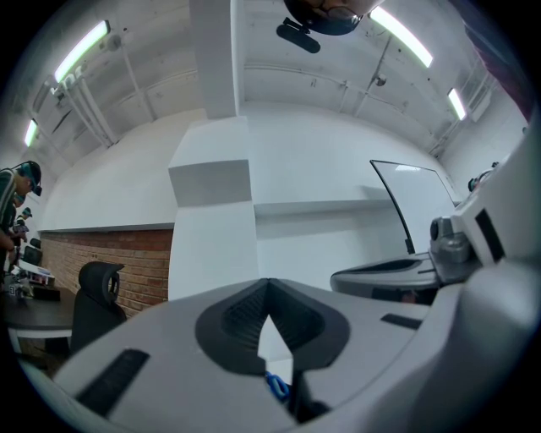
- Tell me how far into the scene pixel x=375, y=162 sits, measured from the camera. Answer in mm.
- 718 millimetres
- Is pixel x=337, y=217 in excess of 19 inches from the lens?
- Yep
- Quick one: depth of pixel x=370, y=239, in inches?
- 31.3 inches
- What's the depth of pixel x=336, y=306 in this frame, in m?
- 0.058 metres
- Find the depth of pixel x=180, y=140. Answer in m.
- 0.966 metres
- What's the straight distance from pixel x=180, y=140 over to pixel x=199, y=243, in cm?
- 110.3 centimetres
